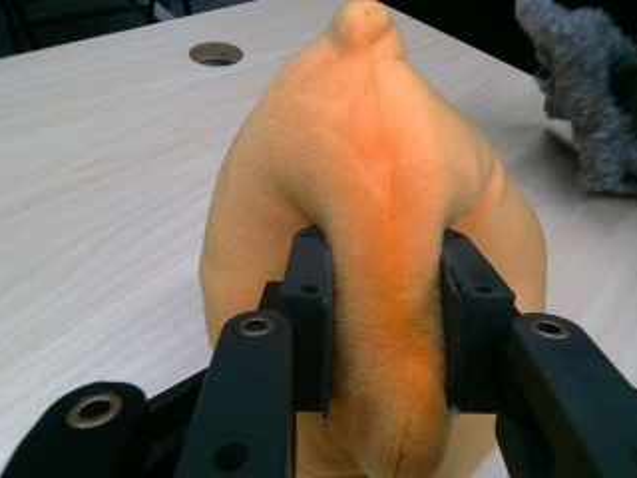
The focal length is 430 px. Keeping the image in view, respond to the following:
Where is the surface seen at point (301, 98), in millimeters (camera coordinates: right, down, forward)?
(-4, -33, 101)

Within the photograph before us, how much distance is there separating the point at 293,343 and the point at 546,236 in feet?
0.897

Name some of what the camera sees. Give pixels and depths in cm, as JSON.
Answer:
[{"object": "soft orange fur", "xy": [387, 247], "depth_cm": 8.8}]

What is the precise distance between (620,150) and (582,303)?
0.365 ft

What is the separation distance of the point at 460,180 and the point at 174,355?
168mm

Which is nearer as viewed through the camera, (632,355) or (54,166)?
(632,355)

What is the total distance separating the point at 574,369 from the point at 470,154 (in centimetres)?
5.8

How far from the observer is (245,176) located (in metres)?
0.111

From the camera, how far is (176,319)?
224mm

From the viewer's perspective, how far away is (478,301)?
73 mm

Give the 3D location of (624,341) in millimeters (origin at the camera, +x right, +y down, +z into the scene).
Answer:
(175, 59, 237)

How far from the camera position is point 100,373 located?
0.202m

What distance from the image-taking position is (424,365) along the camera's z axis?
0.272 feet

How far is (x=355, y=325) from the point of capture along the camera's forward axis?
8.6 centimetres

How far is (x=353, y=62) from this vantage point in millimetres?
103

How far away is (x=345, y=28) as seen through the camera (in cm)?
10.5

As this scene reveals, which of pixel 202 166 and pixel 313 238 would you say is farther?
pixel 202 166

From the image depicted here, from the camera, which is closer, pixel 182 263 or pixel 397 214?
pixel 397 214
